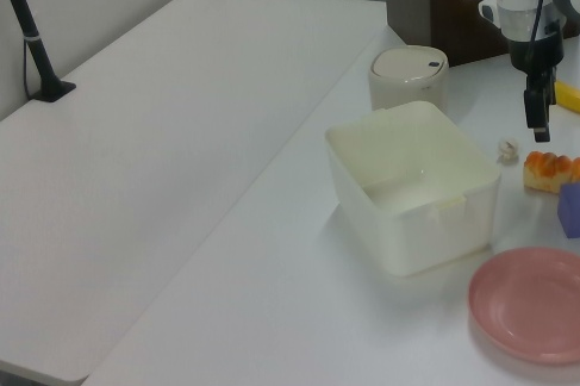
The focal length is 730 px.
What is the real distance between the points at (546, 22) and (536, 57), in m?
0.06
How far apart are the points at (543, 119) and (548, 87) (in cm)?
5.1
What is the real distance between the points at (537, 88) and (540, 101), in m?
0.02
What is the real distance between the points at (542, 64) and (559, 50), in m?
0.03
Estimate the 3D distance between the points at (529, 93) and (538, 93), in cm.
1.3
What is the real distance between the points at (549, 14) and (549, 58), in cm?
7.0
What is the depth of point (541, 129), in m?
1.05
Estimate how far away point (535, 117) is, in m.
1.04
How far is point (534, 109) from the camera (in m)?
1.01
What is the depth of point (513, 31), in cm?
97.0
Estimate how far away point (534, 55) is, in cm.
98.9
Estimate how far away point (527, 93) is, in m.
1.00
